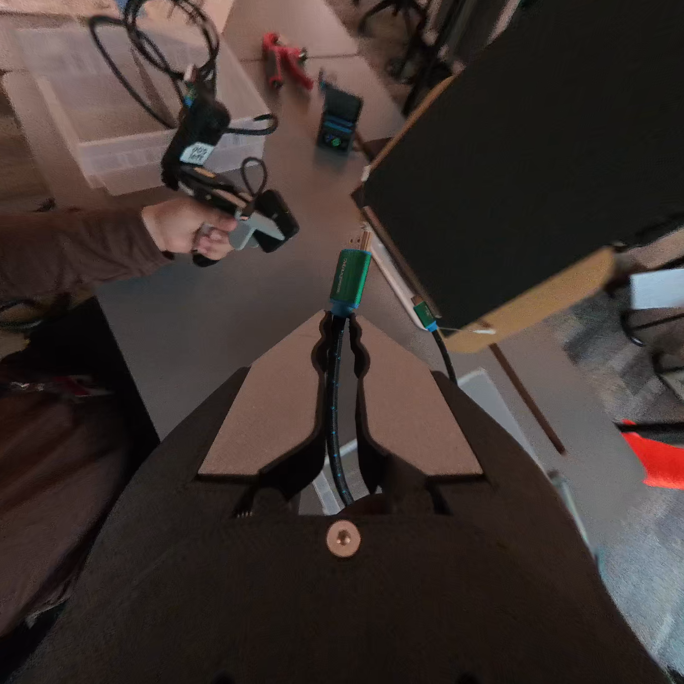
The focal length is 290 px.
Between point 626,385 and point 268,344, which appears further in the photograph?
point 626,385

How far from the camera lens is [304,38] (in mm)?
722

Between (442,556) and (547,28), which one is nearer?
(442,556)

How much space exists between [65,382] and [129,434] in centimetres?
13.0

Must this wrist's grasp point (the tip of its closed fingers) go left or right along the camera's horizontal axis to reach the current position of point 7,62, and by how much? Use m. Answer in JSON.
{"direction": "left", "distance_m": 0.571}

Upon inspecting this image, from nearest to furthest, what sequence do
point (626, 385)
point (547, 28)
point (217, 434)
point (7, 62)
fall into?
point (217, 434) < point (547, 28) < point (7, 62) < point (626, 385)

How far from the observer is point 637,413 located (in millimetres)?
1698

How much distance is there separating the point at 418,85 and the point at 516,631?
1.063 meters

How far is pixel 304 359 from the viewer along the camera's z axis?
10.0 centimetres

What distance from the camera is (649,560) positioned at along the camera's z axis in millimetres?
1390

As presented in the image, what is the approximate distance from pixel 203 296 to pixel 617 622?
1.663 feet

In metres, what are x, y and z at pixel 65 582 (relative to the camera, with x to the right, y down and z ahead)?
(-0.416, 0.362, 0.432)

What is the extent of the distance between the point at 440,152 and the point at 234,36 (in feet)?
2.091

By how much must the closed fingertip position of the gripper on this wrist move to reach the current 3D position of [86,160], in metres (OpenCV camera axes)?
(-0.357, -0.240, 0.248)

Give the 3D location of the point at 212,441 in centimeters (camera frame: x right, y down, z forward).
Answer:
(-3.2, 2.5, 7.1)

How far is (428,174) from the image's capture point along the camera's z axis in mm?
411

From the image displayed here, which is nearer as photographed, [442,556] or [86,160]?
[442,556]

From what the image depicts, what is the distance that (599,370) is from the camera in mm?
1717

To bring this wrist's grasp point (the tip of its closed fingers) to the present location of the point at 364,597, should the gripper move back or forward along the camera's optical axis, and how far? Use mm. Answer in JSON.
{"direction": "back", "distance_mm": 110}

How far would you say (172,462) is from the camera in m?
0.066

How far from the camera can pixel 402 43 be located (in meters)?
2.155

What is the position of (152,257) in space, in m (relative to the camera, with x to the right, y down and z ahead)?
(-0.268, -0.120, 0.405)

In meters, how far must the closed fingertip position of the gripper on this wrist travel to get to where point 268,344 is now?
0.336

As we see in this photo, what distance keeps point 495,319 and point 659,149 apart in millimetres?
236

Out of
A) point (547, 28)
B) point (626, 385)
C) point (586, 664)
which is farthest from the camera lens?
point (626, 385)

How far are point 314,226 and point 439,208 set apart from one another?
0.246 metres

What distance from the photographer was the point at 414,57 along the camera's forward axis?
6.927ft
